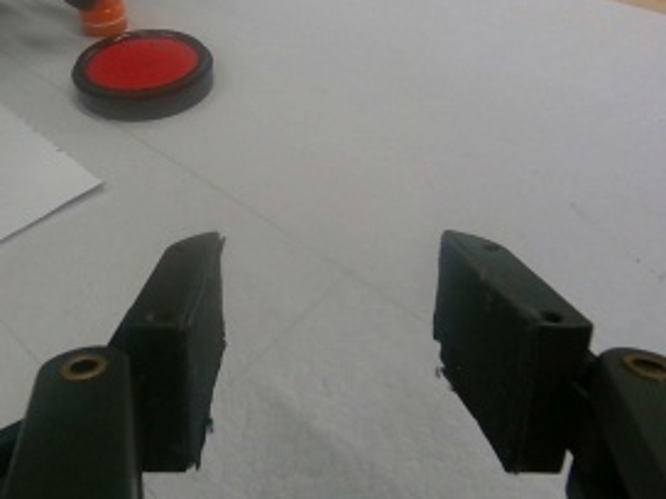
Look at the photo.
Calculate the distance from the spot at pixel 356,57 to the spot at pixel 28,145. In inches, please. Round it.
It comes to 7 inches.

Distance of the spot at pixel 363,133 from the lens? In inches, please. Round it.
It's roughly 10 inches from the lens.

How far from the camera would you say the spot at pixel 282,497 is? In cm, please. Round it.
Depth: 13 centimetres.

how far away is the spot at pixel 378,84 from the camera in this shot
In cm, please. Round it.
That's 27 centimetres.

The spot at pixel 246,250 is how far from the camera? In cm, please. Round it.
Somewhere near 19 centimetres.

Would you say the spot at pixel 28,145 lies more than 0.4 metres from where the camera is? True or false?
False

